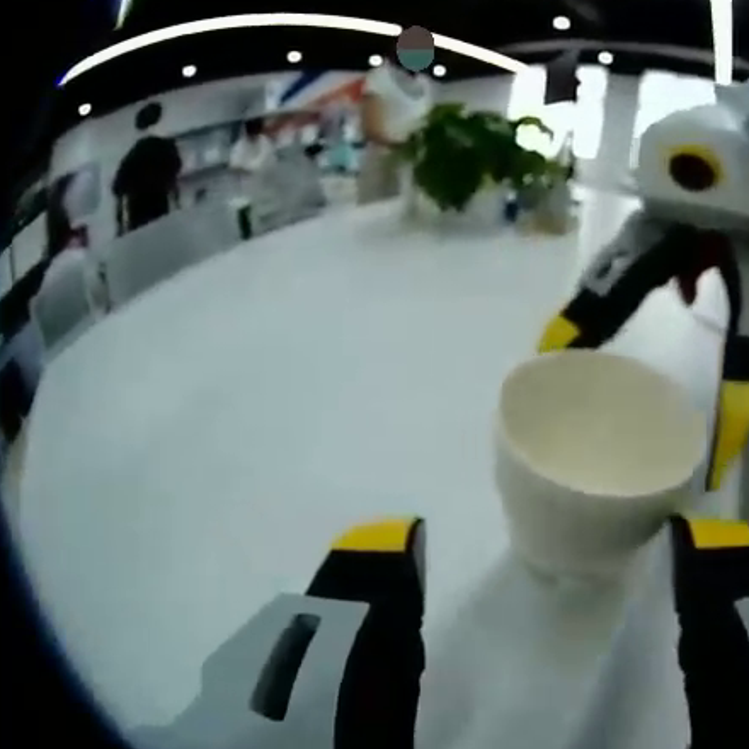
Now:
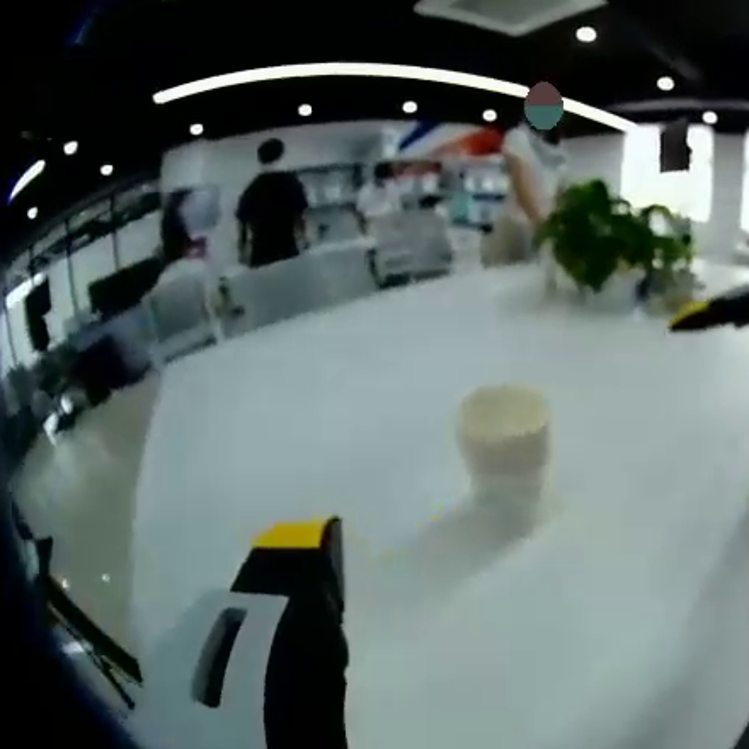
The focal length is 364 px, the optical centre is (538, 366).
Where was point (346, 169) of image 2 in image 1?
[225, 128]
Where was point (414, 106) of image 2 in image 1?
[298, 55]
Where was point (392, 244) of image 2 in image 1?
[265, 198]
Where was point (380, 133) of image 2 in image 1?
[262, 87]
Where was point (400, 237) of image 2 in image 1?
[274, 190]
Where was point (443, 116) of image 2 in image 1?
[328, 64]
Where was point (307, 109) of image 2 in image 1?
[191, 70]
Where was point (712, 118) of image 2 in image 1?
[608, 58]
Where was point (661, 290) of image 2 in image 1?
[531, 206]
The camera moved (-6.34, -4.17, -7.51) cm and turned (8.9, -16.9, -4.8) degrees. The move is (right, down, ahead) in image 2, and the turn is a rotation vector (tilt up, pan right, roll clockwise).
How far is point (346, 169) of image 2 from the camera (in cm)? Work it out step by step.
In image 1: (225, 128)
Lens distortion: too large to triangulate
Estimated depth ≈ 394.1 cm
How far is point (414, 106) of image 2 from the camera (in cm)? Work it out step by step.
In image 1: (298, 55)
Lens distortion: too large to triangulate
Estimated depth ≈ 415.6 cm
